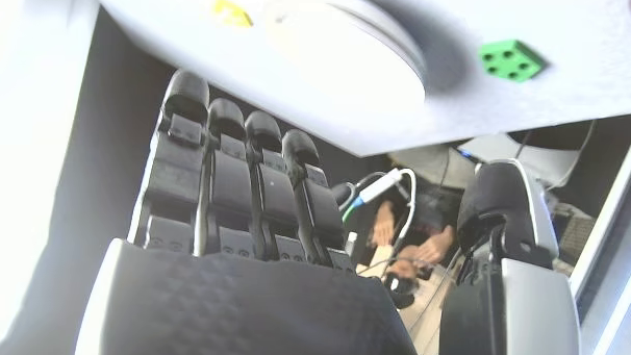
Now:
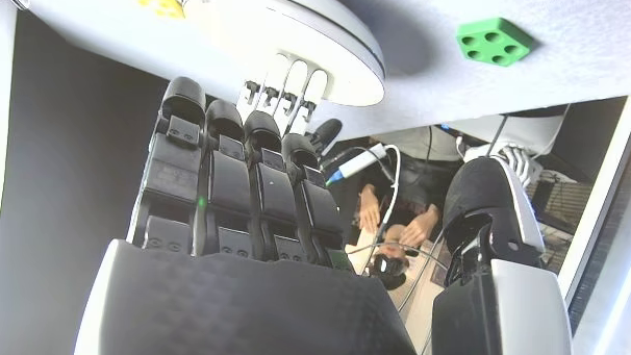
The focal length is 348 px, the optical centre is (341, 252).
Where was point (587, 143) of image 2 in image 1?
[603, 179]
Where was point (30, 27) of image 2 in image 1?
[106, 32]
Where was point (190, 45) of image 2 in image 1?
[245, 53]
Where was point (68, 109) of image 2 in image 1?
[123, 104]
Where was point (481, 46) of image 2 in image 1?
[499, 63]
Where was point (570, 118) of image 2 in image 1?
[585, 153]
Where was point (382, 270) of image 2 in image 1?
[392, 288]
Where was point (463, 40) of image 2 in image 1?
[485, 57]
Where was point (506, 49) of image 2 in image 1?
[520, 66]
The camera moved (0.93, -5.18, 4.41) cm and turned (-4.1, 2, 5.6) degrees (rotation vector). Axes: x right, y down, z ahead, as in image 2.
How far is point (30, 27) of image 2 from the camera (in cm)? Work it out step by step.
Match in image 1: (106, 32)
Lens distortion: too large to triangulate
Depth: about 59.8 cm
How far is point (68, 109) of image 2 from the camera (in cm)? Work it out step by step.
Match in image 1: (123, 104)
Lens distortion: too large to triangulate
Depth: about 78.4 cm
